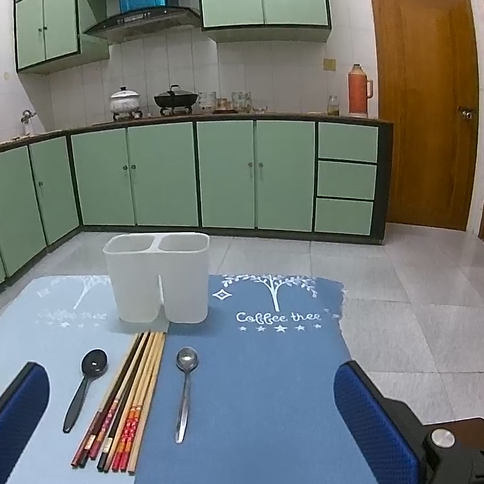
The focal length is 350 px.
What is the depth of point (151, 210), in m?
2.334
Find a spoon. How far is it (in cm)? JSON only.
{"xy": [95, 360], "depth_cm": 44.0}
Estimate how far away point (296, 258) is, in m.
1.902
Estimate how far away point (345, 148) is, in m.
1.788
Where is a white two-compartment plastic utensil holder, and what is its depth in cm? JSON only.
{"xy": [142, 261], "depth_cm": 48.2}
